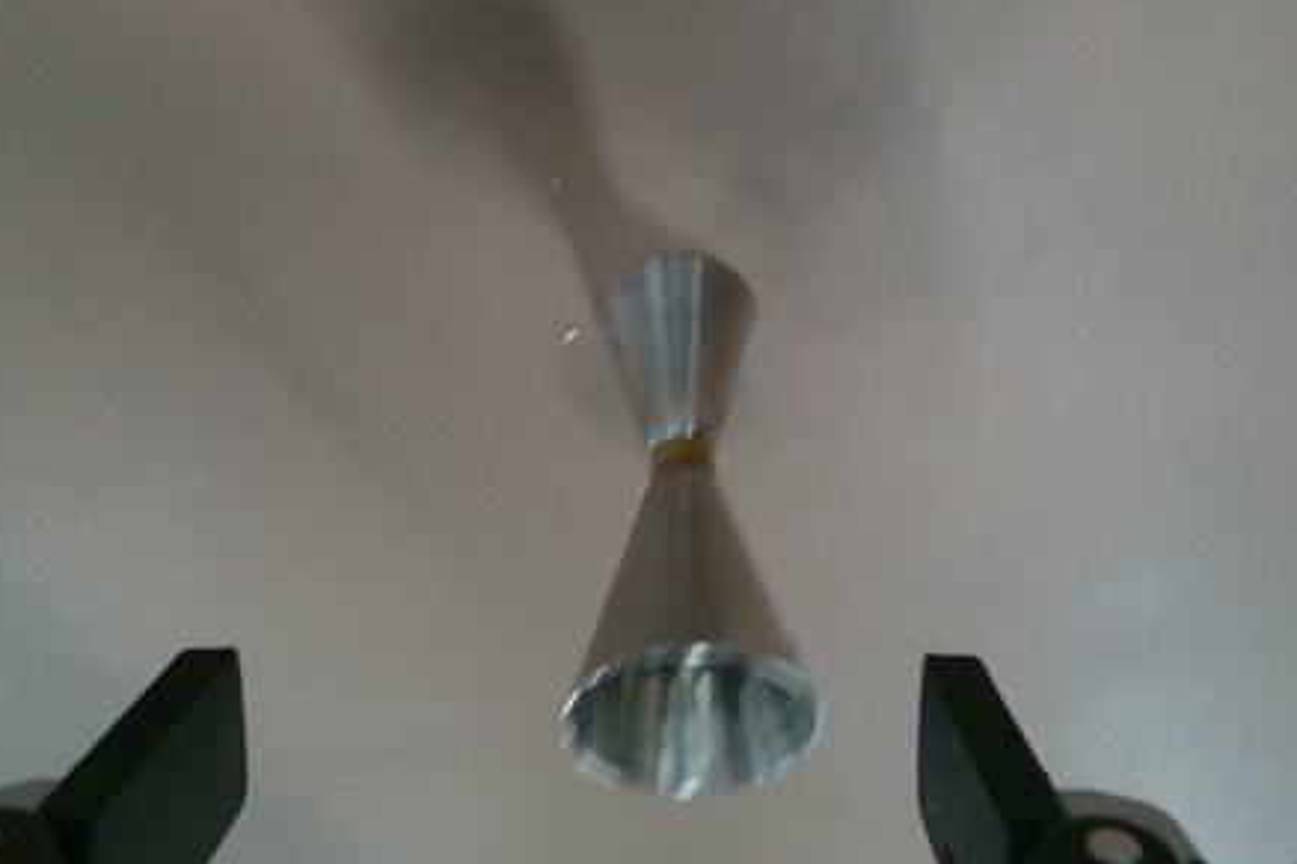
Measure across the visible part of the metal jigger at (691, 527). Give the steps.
Physical span ≈ 12.6 cm
Endpoints: (691, 253), (691, 797)
Apparent span = 797 - 253 = 544 px
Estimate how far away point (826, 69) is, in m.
0.254
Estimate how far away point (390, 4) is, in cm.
24.2
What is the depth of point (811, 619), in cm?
38.7
